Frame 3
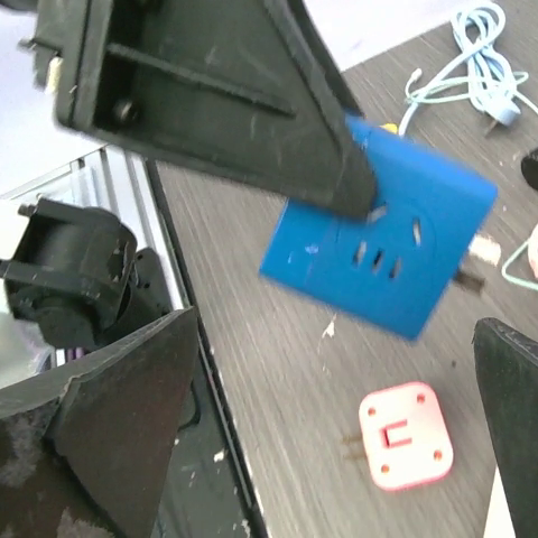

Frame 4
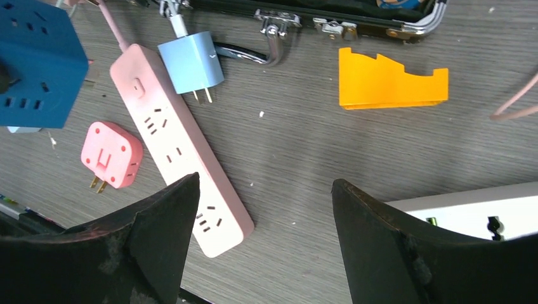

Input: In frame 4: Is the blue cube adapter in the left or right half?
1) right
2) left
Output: 2)
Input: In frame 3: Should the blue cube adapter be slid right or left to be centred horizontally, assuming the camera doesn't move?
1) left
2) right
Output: 1)
